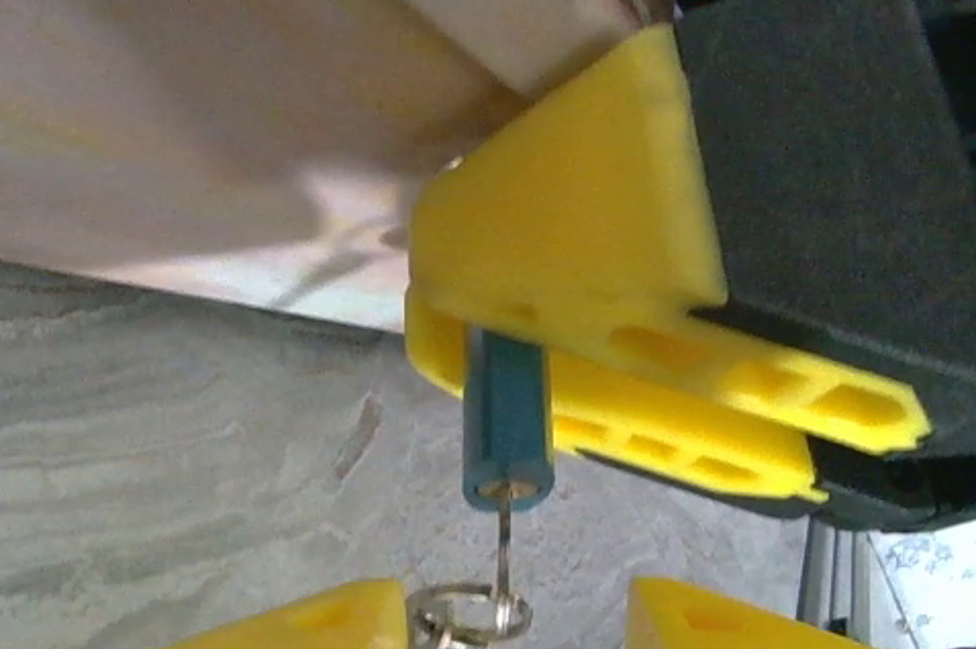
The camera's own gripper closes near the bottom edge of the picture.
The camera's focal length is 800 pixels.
[request] Which of the pink box at (150, 15) and the padlock at (505, 427) has the smaller distance to the fingertips? Answer in JSON.
[reply] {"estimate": "padlock"}
